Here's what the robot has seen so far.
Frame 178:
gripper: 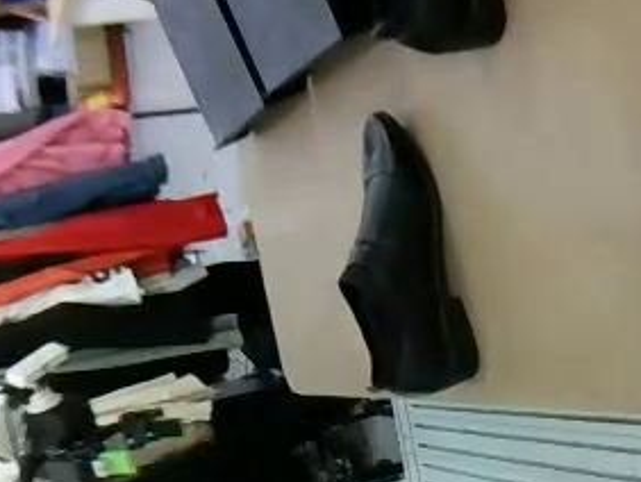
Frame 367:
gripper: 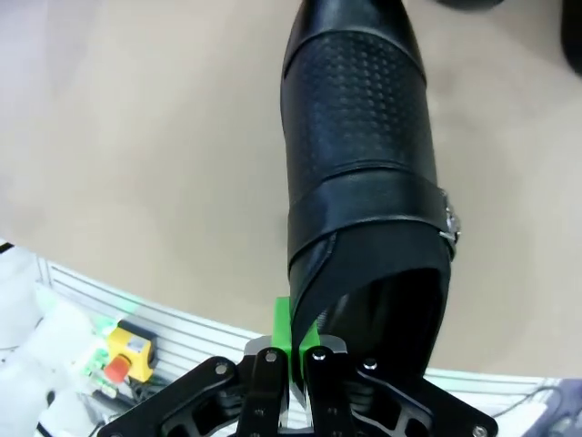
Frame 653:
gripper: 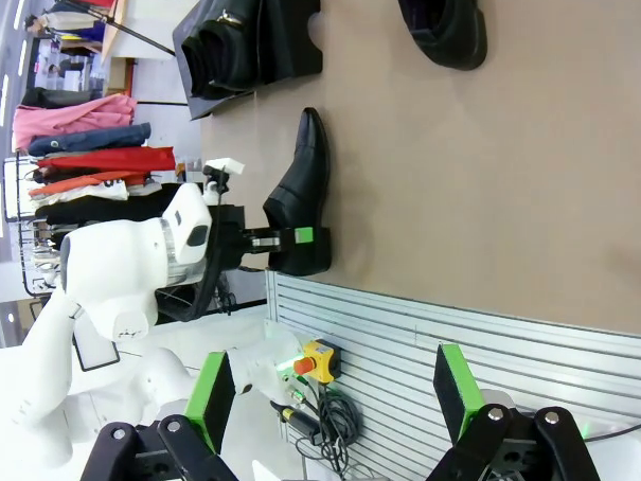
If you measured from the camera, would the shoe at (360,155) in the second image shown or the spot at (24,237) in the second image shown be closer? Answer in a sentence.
It looks like the shoe at (360,155) in the second image shown is nearer.
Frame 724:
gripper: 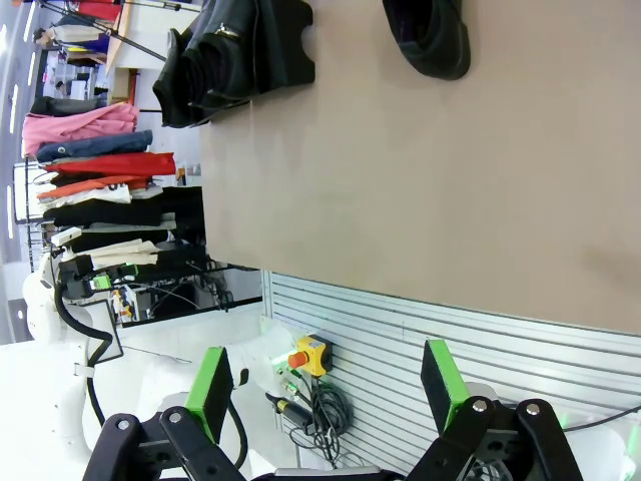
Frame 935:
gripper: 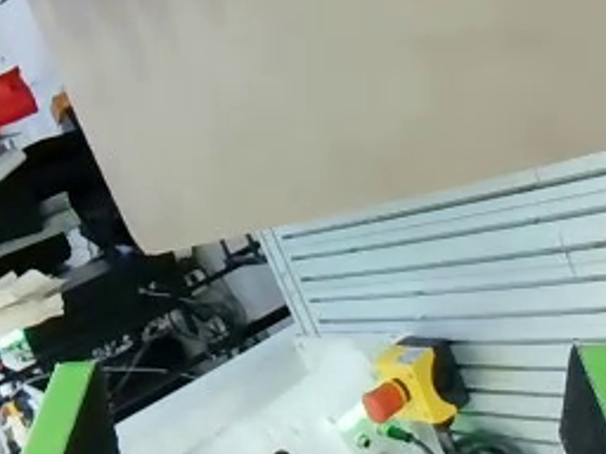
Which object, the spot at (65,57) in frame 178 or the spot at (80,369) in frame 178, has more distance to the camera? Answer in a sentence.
The spot at (65,57) in frame 178 is further away.
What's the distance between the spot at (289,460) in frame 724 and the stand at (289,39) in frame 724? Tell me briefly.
Close to 4.0 feet.
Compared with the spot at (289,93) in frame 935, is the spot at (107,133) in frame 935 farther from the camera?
Yes.
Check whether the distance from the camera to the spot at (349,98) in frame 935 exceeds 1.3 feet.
Yes.
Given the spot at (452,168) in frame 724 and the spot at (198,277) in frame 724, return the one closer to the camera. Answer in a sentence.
The spot at (452,168) in frame 724 is in front.
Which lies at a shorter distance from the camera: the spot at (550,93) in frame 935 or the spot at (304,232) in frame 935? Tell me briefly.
Going with the spot at (550,93) in frame 935.
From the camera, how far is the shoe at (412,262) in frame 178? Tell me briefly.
Roughly 2.4 feet from the viewpoint.
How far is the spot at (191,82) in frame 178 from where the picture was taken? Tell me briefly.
About 3.8 feet from the camera.
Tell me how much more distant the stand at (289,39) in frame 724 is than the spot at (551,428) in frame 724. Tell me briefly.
Approximately 1.6 feet.
